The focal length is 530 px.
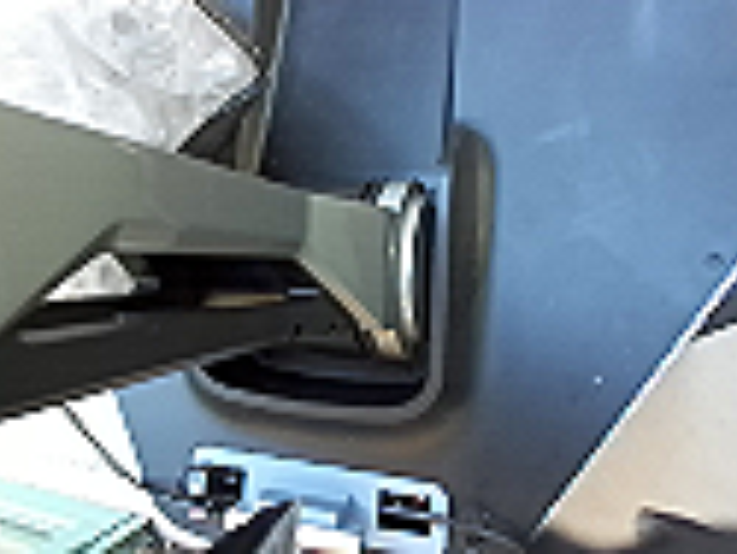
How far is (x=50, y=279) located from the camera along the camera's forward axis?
0.14 m

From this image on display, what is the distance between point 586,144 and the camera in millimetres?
377

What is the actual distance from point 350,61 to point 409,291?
23.4 centimetres

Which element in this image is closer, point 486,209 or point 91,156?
point 91,156

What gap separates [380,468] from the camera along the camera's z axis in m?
0.41

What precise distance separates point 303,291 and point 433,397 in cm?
13.3

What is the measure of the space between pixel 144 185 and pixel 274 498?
341 millimetres

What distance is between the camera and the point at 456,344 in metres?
0.39

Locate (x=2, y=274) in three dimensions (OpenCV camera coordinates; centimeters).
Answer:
(-8.5, -0.1, 12.9)

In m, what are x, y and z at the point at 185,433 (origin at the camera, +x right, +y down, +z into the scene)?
(-0.165, 0.142, 0.492)

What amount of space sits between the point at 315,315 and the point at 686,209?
264mm

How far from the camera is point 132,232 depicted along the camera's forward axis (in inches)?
6.51

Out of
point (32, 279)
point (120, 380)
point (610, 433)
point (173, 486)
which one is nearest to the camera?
point (32, 279)

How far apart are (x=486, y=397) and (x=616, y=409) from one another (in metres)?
0.09

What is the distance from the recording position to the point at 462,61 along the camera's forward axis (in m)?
0.41

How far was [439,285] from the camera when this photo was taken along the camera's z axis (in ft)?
1.22

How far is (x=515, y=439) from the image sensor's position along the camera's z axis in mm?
379

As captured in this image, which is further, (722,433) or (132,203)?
(722,433)

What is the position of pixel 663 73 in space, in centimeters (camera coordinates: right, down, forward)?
(20.7, -14.3, 36.3)

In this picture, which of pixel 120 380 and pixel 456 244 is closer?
pixel 120 380

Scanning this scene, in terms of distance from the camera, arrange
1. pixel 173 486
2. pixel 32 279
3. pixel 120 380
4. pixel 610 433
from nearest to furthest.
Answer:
pixel 32 279 → pixel 120 380 → pixel 610 433 → pixel 173 486

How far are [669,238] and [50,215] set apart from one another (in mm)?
361

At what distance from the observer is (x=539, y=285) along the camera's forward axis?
1.244ft
